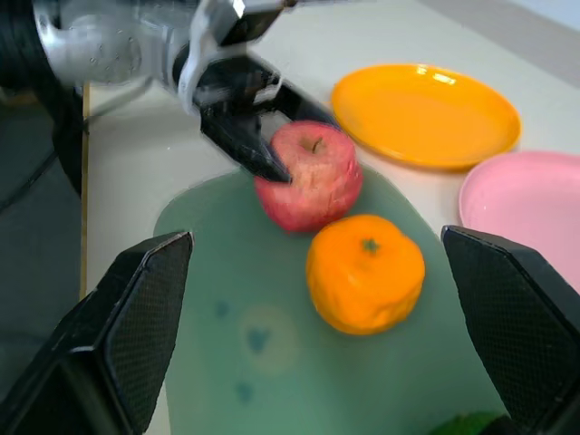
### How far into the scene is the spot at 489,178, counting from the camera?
Approximately 32.4 centimetres.

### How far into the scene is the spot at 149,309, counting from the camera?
Approximately 7.1 centimetres.

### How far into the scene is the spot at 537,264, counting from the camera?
Approximately 7.0 centimetres.

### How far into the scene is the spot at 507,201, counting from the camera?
Approximately 31.0 centimetres.

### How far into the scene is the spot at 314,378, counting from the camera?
Approximately 21.2 centimetres.

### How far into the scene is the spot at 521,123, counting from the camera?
Approximately 37.3 centimetres.

